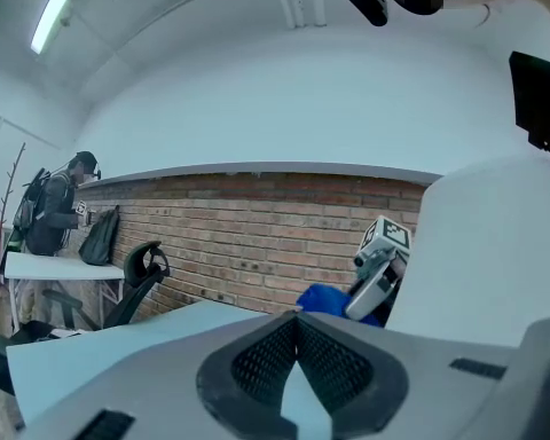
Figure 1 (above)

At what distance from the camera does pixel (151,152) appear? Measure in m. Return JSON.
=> {"answer_m": 1.045}
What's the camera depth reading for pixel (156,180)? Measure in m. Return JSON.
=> {"answer_m": 1.164}
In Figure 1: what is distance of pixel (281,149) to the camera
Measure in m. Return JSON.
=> {"answer_m": 0.763}
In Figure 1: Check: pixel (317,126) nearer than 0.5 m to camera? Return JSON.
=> {"answer": false}
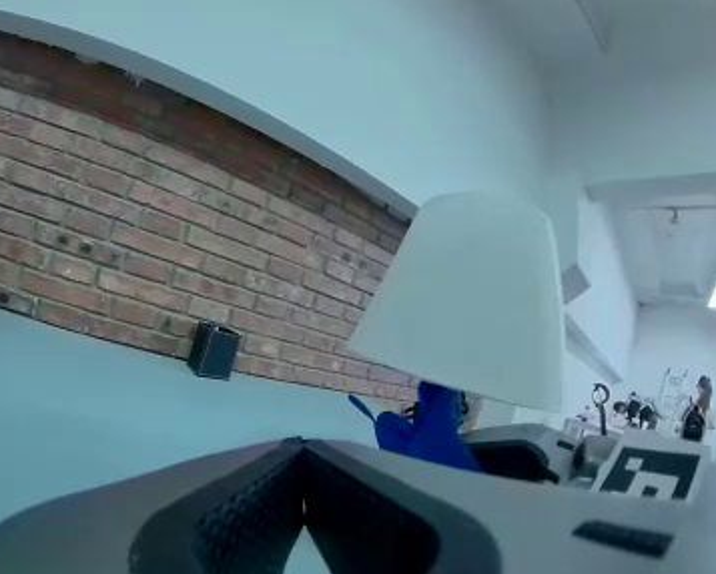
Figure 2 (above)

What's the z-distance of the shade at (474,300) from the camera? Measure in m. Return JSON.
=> {"answer_m": 0.236}
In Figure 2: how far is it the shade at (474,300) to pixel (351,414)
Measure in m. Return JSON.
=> {"answer_m": 0.661}
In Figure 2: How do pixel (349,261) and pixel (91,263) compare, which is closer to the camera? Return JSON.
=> {"answer": "pixel (91,263)"}
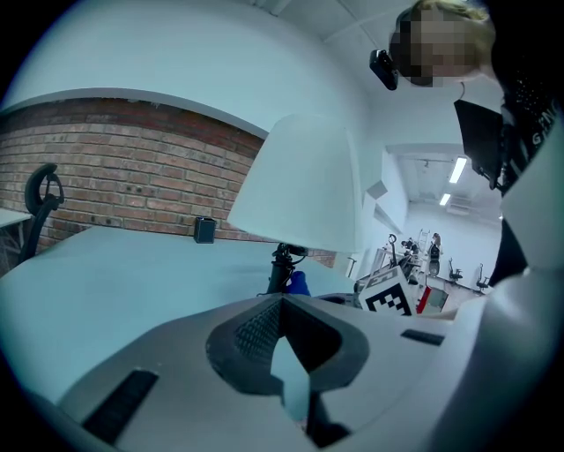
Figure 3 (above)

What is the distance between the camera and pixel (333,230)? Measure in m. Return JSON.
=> {"answer_m": 0.131}
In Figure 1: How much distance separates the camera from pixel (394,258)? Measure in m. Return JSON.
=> {"answer_m": 0.220}
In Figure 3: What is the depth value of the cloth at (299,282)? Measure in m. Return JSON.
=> {"answer_m": 0.252}
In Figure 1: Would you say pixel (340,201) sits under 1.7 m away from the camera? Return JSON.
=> {"answer": true}
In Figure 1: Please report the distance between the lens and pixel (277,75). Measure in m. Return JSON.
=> {"answer_m": 0.890}
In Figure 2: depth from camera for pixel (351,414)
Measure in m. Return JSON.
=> {"answer_m": 0.795}
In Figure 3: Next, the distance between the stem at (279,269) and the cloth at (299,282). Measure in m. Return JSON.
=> {"answer_m": 0.054}
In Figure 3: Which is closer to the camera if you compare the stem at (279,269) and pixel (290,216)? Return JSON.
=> {"answer": "pixel (290,216)"}
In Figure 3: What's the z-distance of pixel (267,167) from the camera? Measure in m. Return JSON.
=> {"answer_m": 0.150}
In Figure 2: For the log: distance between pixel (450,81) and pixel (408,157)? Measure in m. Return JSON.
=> {"answer_m": 0.518}
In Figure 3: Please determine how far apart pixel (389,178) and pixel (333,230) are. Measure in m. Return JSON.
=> {"answer_m": 2.122}
